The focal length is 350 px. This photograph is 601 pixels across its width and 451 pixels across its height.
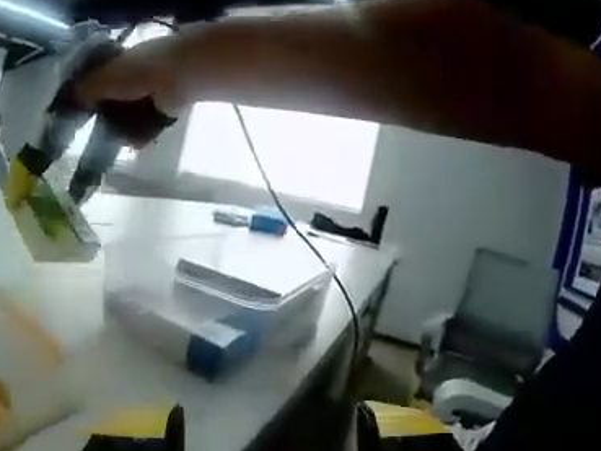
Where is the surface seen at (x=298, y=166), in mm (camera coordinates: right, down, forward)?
(-11, -452, 2636)

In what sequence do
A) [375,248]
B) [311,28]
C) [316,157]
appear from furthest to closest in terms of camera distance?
1. [316,157]
2. [375,248]
3. [311,28]

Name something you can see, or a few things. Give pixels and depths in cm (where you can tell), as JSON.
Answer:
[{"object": "clear container", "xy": [251, 282]}, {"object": "green box", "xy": [56, 222], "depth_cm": 23.8}, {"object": "cable", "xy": [285, 215]}]

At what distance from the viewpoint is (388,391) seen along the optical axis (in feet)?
5.288

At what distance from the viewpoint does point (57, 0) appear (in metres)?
2.677

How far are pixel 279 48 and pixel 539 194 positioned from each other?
97.39 inches

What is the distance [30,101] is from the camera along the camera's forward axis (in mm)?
3576

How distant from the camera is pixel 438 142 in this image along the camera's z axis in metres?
2.238

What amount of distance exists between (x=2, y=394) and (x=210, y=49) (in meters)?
0.228

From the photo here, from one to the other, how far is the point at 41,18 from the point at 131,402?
16.115 feet

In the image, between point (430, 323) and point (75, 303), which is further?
point (430, 323)

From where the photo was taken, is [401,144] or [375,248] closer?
[375,248]

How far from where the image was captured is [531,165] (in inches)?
78.87

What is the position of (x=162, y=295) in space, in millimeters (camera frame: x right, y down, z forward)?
(-107, 54, 248)

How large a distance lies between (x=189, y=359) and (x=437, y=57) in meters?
0.260

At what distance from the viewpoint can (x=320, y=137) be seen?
8.459ft

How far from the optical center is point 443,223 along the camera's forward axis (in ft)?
7.300

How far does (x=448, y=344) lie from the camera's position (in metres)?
1.254
